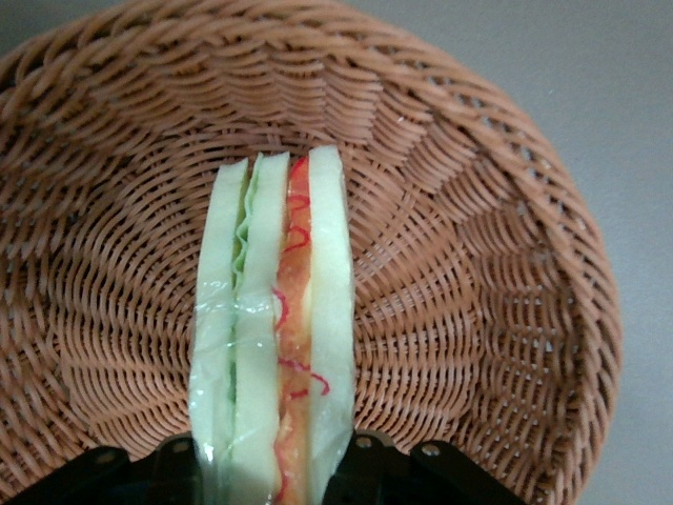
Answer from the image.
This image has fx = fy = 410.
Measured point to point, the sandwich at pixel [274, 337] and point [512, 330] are 4.7 in apart.
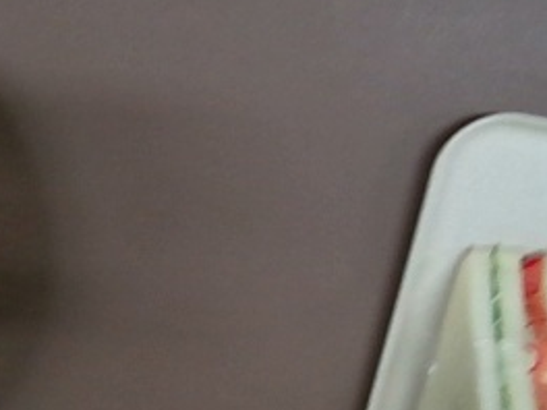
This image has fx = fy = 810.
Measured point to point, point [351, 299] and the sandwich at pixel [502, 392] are 3.7 in apart.
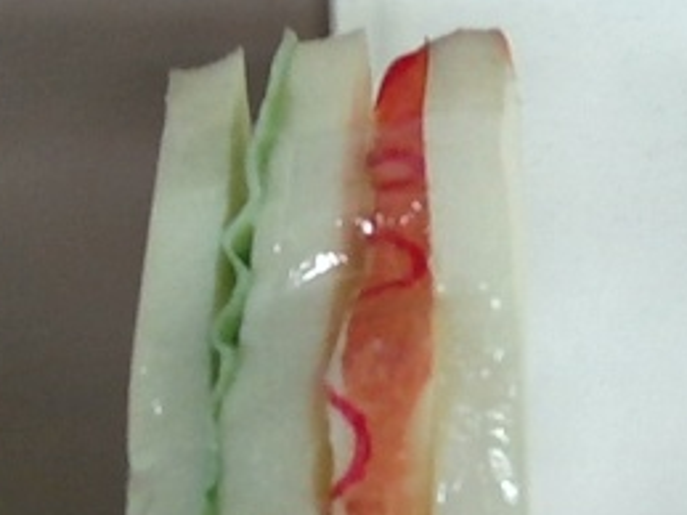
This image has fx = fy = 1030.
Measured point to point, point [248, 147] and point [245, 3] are 5.5 in apart.
